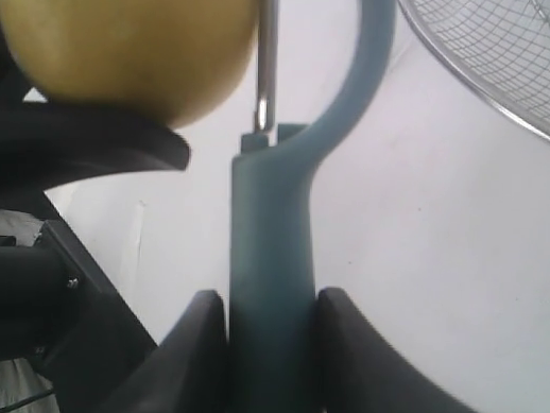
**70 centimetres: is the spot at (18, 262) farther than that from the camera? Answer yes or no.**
No

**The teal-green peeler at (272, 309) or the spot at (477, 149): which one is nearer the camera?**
The teal-green peeler at (272, 309)

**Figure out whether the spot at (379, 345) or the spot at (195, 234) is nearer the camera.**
The spot at (379, 345)

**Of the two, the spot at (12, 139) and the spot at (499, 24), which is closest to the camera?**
The spot at (12, 139)

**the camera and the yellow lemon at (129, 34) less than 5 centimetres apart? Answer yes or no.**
No

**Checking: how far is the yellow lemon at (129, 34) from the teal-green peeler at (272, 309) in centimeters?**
~5.8 centimetres

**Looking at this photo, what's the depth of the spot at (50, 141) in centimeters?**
~10.4 centimetres

